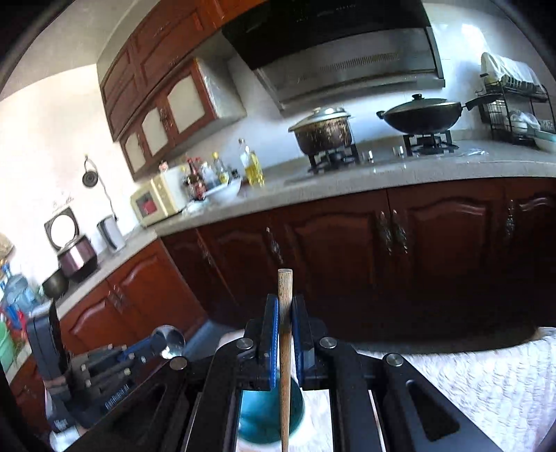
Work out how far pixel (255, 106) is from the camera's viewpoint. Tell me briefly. The depth is 1.045 m.
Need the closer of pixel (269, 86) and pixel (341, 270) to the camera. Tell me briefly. Closer: pixel (341, 270)
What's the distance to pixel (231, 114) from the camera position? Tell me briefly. Maybe 0.966 m.
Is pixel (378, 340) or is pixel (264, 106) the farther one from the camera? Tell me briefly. I'd go with pixel (264, 106).
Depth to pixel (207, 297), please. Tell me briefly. Depth: 1.212 m.
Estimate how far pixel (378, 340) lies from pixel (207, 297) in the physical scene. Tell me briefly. Looks like 0.961 m.
